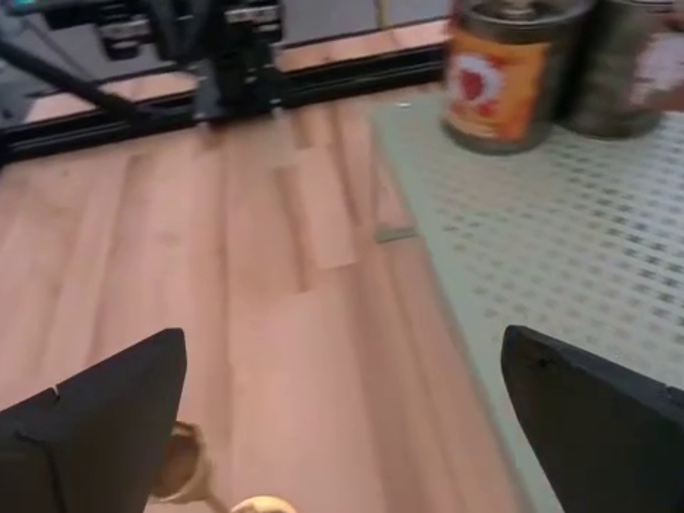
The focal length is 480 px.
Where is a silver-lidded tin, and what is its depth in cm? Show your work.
Pixel: (512, 37)
Edges: (447, 72), (562, 78)
Span in pixels = sqrt((562 - 447)^2 + (78 - 72)^2) = 115 px
True span: about 7.0 cm
Distance = focal length * true span / span in pixels = 480 * 7.0 / 115 = 29.2 cm
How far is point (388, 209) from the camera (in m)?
0.522
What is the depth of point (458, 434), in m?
0.363
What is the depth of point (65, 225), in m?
0.583
